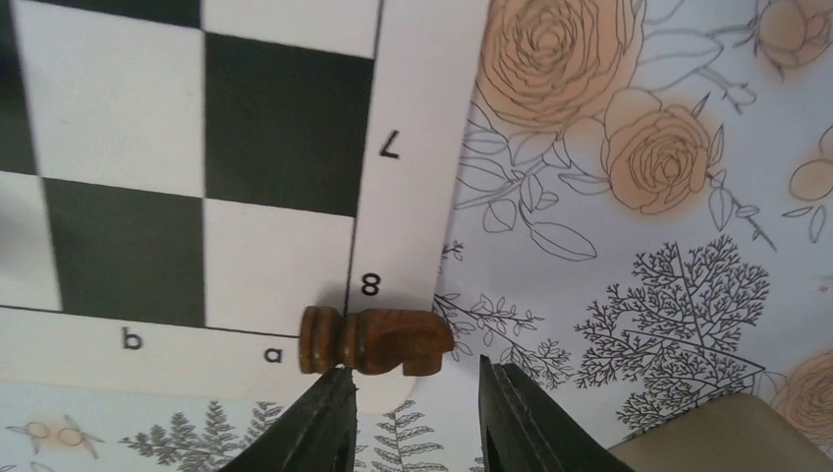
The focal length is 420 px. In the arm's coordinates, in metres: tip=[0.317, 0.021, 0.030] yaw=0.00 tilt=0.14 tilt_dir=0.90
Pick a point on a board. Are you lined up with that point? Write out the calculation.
Board: at (233, 132)
Spot straight below the gripper: (423, 359)
Gap right in the image ≈ -0.042 m
Gap up in the image ≈ 0.056 m
Image right, in the arm's axes = (cos(yaw), sin(yaw)) = (cos(0.00), sin(0.00)) = (1.000, 0.000)
Image up, in the arm's axes = (-sin(yaw), cos(yaw)) = (0.000, 1.000)
Move = gap right * image right + gap up * image up = -0.042 * (1.000, 0.000) + 0.056 * (0.000, 1.000) = (-0.042, 0.056) m
Target = tip + move = (0.317, 0.021) + (-0.042, 0.056) = (0.275, 0.077) m
Length of the move = sqrt((-0.042)^2 + 0.056^2) = 0.070 m
Lined up (within 0.02 m)? 0.070 >= 0.02, so no
